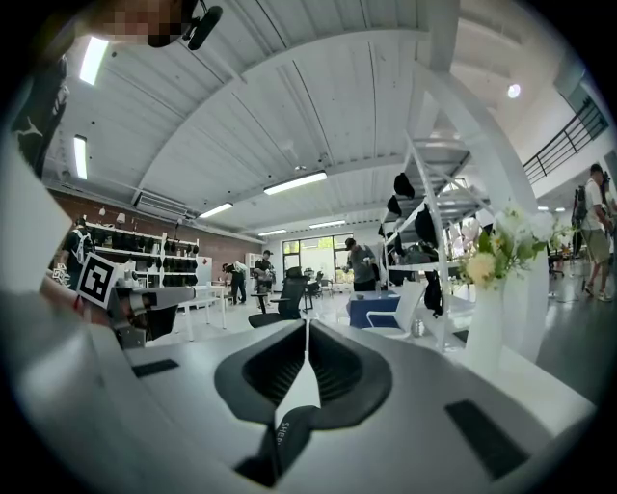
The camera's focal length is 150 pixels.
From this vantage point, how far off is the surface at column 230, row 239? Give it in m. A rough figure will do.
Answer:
5.3m.
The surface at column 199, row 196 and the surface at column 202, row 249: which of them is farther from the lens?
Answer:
The surface at column 202, row 249.
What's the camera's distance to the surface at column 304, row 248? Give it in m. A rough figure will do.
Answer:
4.9m.
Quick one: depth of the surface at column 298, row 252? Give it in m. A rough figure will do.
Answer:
4.9m.
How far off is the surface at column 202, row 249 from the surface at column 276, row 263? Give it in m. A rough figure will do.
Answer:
2.6m.
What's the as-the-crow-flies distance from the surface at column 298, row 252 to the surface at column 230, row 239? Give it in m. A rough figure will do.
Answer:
2.8m.
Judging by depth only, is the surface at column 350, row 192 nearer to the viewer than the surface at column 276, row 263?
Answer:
Yep.
